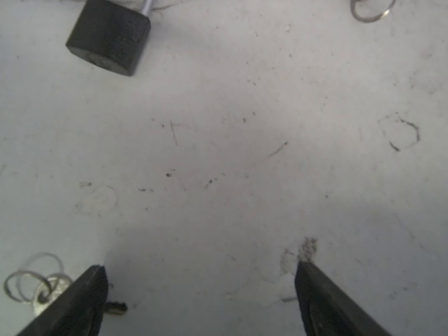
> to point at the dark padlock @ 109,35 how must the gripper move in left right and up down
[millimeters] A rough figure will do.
41mm left / 84mm up
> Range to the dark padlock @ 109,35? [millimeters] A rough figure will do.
Around 106mm
